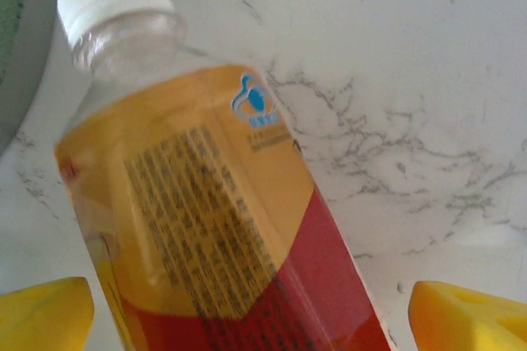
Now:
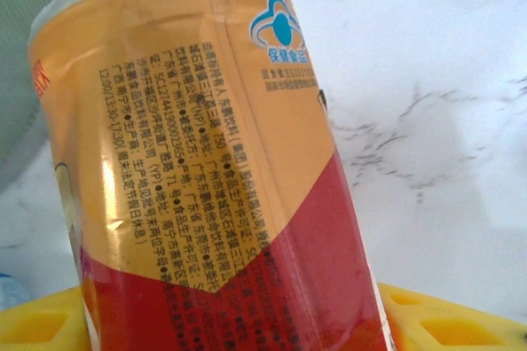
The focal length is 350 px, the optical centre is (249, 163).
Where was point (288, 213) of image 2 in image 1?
moved
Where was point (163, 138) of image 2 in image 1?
moved
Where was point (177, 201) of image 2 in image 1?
moved
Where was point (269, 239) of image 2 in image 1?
moved
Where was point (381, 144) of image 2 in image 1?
[492, 181]
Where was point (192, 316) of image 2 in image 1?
moved
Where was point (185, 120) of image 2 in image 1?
moved
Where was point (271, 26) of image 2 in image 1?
moved
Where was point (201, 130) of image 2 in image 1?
moved
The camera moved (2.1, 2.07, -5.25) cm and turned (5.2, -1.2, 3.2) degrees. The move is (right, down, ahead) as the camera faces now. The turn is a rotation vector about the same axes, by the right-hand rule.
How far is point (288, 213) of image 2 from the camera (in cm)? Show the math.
Match in image 1: it moved, so can't triangulate
Estimated depth: about 6.1 cm
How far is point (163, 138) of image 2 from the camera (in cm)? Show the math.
Match in image 1: it moved, so can't triangulate
Estimated depth: about 6.1 cm
